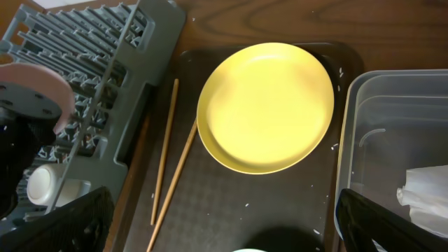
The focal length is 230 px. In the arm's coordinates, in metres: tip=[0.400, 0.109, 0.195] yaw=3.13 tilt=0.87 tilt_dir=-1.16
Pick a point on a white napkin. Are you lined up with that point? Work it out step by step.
White napkin: at (428, 200)
Where the gripper would land if lowered vertically: (297, 208)
Error right in the image ≈ 0.113 m
Error up in the image ≈ 0.007 m
Image right, in the arm's axes = (cos(yaw), sin(yaw)) = (cos(3.13), sin(3.13)) = (-1.000, 0.012)
Image up, in the arm's axes = (-sin(yaw), cos(yaw)) = (-0.012, -1.000)
Move = error right × image right + error up × image up = 0.113 × (-1.000, 0.012) + 0.007 × (-0.012, -1.000) = (-0.113, -0.006) m
Target = tip + move = (0.400, 0.109) + (-0.113, -0.006) = (0.287, 0.103) m
Distance to move = √((-0.113)² + (-0.006)²) = 0.113 m
Lined up (within 0.02 m)? 0.113 ≥ 0.02, so no
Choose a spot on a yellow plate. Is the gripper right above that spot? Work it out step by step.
Yellow plate: at (266, 104)
Where the gripper would land if lowered vertically: (297, 208)
Error right in the image ≈ -0.028 m
Error up in the image ≈ 0.134 m
Image right, in the arm's axes = (cos(yaw), sin(yaw)) = (cos(3.13), sin(3.13)) = (-1.000, 0.012)
Image up, in the arm's axes = (-sin(yaw), cos(yaw)) = (-0.012, -1.000)
Move = error right × image right + error up × image up = -0.028 × (-1.000, 0.012) + 0.134 × (-0.012, -1.000) = (0.026, -0.134) m
Target = tip + move = (0.400, 0.109) + (0.026, -0.134) = (0.426, -0.025) m
Distance to move = √(0.026² + (-0.134)²) = 0.136 m
Lined up (within 0.02 m)? 0.136 ≥ 0.02, so no
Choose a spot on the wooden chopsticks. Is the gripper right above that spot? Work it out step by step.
Wooden chopsticks: at (164, 151)
Where the gripper would land if lowered vertically: (297, 208)
Error right in the image ≈ -0.196 m
Error up in the image ≈ 0.083 m
Image right, in the arm's axes = (cos(yaw), sin(yaw)) = (cos(3.13), sin(3.13)) = (-1.000, 0.012)
Image up, in the arm's axes = (-sin(yaw), cos(yaw)) = (-0.012, -1.000)
Move = error right × image right + error up × image up = -0.196 × (-1.000, 0.012) + 0.083 × (-0.012, -1.000) = (0.195, -0.085) m
Target = tip + move = (0.400, 0.109) + (0.195, -0.085) = (0.595, 0.024) m
Distance to move = √(0.195² + (-0.085)²) = 0.213 m
Lined up (within 0.02 m)? 0.213 ≥ 0.02, so no
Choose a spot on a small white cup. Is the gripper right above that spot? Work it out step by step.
Small white cup: at (45, 185)
Where the gripper would land if lowered vertically: (297, 208)
Error right in the image ≈ -0.319 m
Error up in the image ≈ 0.024 m
Image right, in the arm's axes = (cos(yaw), sin(yaw)) = (cos(3.13), sin(3.13)) = (-1.000, 0.012)
Image up, in the arm's axes = (-sin(yaw), cos(yaw)) = (-0.012, -1.000)
Move = error right × image right + error up × image up = -0.319 × (-1.000, 0.012) + 0.024 × (-0.012, -1.000) = (0.319, -0.028) m
Target = tip + move = (0.400, 0.109) + (0.319, -0.028) = (0.719, 0.081) m
Distance to move = √(0.319² + (-0.028)²) = 0.320 m
Lined up (within 0.02 m)? 0.320 ≥ 0.02, so no
